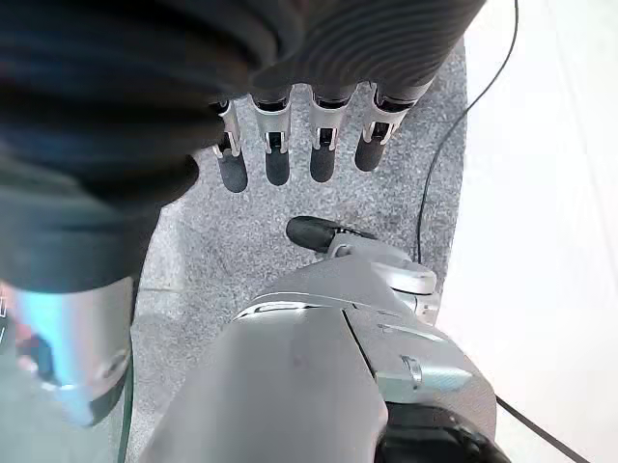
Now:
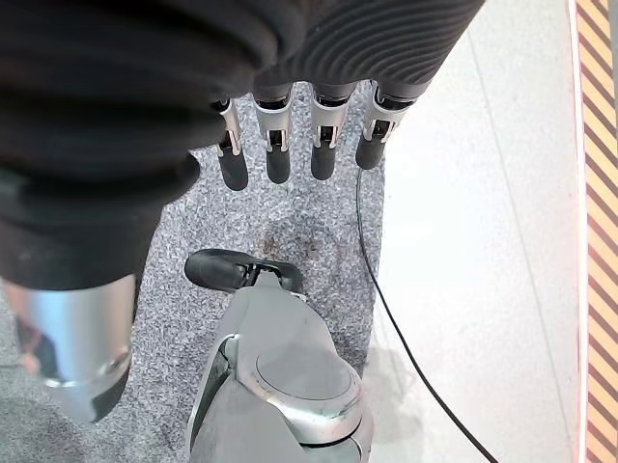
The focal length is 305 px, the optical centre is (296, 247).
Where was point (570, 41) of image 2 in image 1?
out of view
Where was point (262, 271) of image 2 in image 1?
[349, 233]
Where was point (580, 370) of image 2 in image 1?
out of view
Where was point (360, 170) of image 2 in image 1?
[439, 156]
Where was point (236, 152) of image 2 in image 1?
on the gripper
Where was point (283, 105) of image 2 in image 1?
on the gripper
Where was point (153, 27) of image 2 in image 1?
on the gripper
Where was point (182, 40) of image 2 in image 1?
on the gripper
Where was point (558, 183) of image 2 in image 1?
out of view
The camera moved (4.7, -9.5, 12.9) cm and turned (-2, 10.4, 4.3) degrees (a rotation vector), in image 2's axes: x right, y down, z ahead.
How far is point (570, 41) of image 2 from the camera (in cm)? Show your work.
Same point in image 1: out of view, so can't triangulate
Estimated depth ≈ 66.2 cm
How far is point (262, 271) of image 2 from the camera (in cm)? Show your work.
Same point in image 1: (349, 233)
Lens distortion: small
With the camera's turn undone = (349, 233) rotated by (2, -10.4, -4.3) degrees = (292, 221)
Shift in y = 221 − 271 = -50 px
Pixels from centre = 221 − 247 = -26 px
Depth = (focal length × move down − pixels from centre × move ahead) ÷ shift = (305 × (-9.5) − (-26) × 12.9) ÷ (-50) = (-2897.5 − (-335.4)) ÷ (-50) = -2562.1 ÷ (-50) = 51.2 cm
